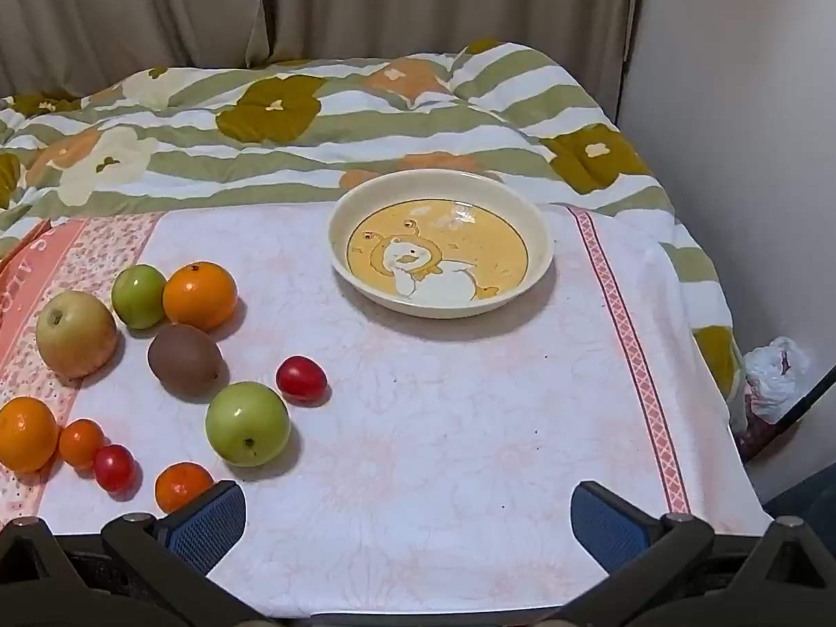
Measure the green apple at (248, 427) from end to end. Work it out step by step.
Actual size ≈ 5.3 cm
Edge pixels: (248, 382), (248, 466)
Size in the image = 466 − 382 = 84 px
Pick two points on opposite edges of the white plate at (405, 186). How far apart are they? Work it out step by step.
Actual size ≈ 19.3 cm
Edge pixels: (329, 243), (552, 243)
Size in the image = 552 − 329 = 223 px
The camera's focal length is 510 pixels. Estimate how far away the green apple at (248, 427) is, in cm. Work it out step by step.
Distance = focal length × actual size ÷ size in the image = 510 × 5.3 ÷ 84 = 32.2 cm
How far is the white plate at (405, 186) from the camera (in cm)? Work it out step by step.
Distance = focal length × actual size ÷ size in the image = 510 × 19.3 ÷ 223 = 44.1 cm
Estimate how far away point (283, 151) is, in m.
0.906
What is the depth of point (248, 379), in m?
0.370
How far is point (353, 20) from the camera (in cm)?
118.9
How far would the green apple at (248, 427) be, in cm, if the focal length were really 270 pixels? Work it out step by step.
Distance = focal length × actual size ÷ size in the image = 270 × 5.3 ÷ 84 = 17.0 cm
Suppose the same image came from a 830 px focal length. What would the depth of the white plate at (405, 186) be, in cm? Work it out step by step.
Distance = focal length × actual size ÷ size in the image = 830 × 19.3 ÷ 223 = 71.8 cm
